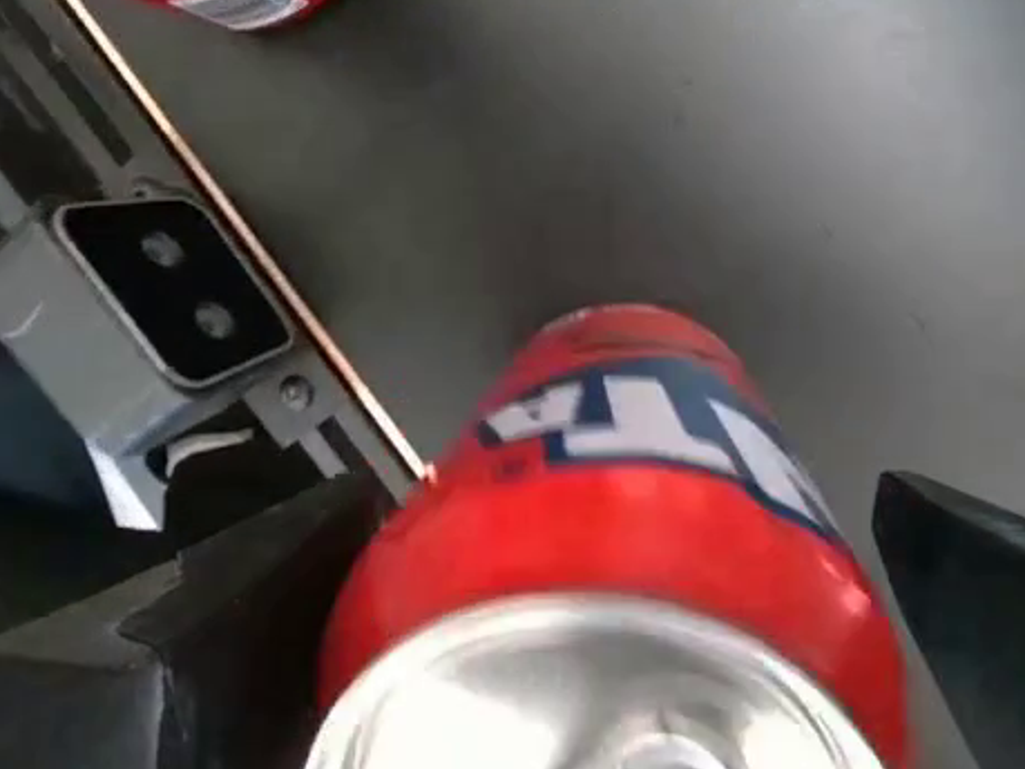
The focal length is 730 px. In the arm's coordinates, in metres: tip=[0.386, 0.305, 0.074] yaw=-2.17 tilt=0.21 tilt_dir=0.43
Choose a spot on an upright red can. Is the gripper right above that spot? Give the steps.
Upright red can: at (604, 577)
Where the gripper would land: (658, 381)
Gap right in the image: about 0.002 m
Gap up in the image: about 0.017 m (measured in the arm's xy plane; from this camera angle, the point appears below the landing spot)
Image right, in the arm's axes = (cos(yaw), sin(yaw)) = (cos(-2.17), sin(-2.17)) = (-0.564, -0.826)
Image up, in the arm's axes = (-sin(yaw), cos(yaw)) = (0.826, -0.564)
Move = gap right * image right + gap up * image up = 0.002 * (-0.564, -0.826) + 0.017 * (0.826, -0.564) = (0.013, -0.011) m
Goal = tip + move = (0.386, 0.305) + (0.013, -0.011) = (0.399, 0.294) m
Length of the move = sqrt(0.013^2 + (-0.011)^2) = 0.017 m
Lined up (within 0.02 m)? 0.017 < 0.02, so yes
